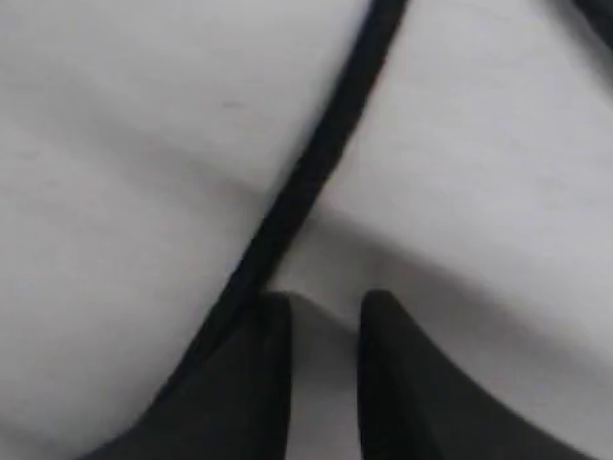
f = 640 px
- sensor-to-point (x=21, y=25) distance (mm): 113
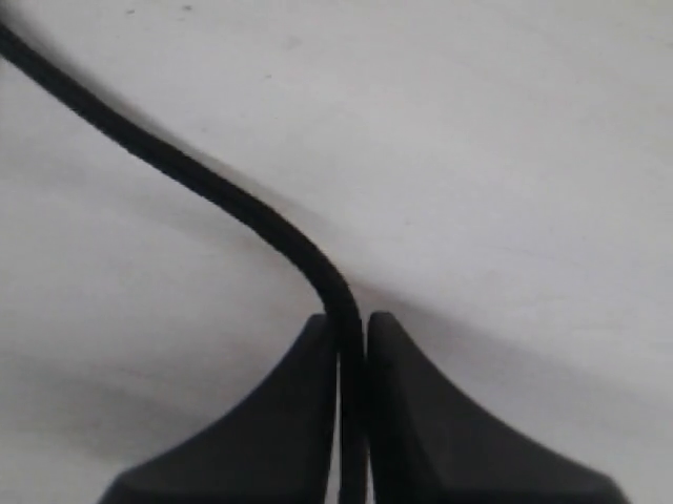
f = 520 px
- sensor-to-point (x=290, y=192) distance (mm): 160
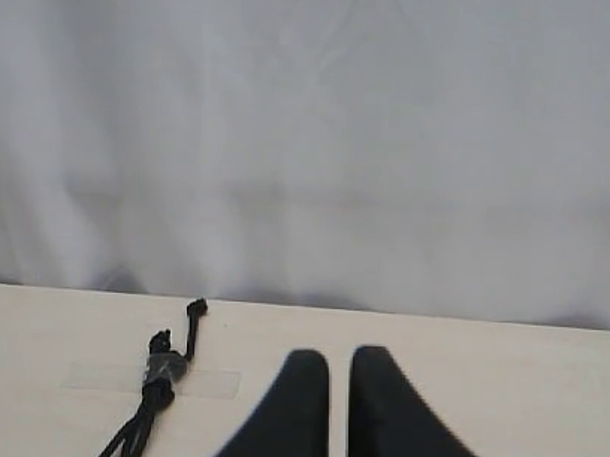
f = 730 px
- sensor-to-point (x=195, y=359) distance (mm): 628
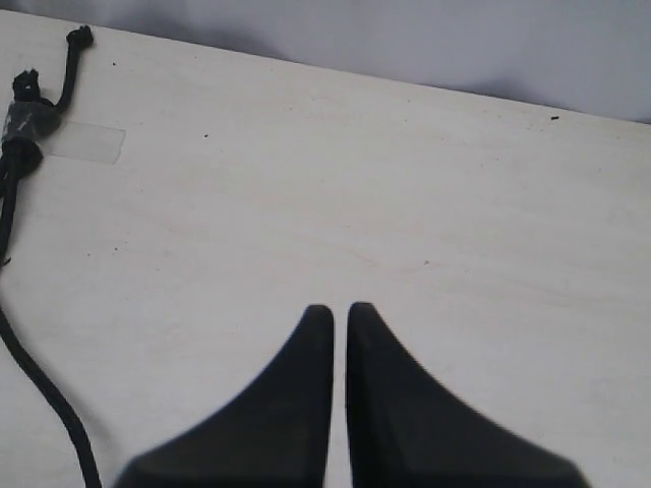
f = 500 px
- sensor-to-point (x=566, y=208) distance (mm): 377
